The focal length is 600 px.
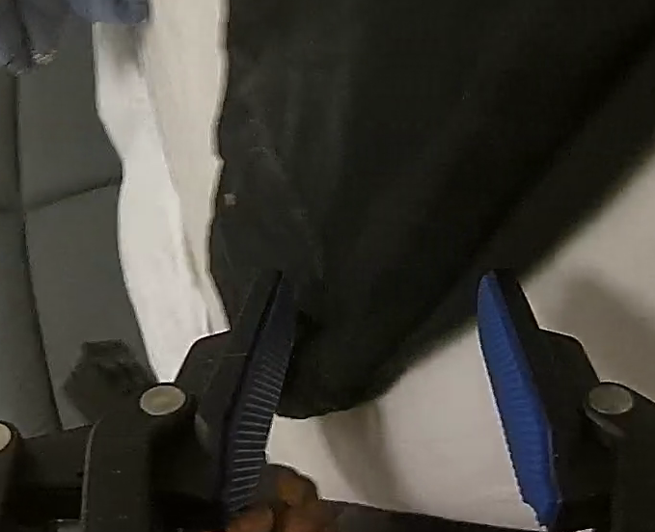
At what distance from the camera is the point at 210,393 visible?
0.299ft

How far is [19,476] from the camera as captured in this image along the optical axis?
0.073 metres

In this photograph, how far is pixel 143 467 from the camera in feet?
0.245

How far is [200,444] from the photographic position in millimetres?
83

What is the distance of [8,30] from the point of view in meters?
1.124

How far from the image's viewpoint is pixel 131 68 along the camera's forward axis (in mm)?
1438

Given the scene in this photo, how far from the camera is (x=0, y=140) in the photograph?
175.1 centimetres

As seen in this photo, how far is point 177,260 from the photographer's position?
134.0cm

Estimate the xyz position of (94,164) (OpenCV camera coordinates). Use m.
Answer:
(-0.767, -0.303, 1.802)

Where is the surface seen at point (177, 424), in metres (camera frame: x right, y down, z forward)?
(-0.022, 0.024, 0.085)

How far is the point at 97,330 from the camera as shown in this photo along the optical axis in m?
1.724

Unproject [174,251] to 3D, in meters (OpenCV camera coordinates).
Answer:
(-0.358, -0.026, 1.349)
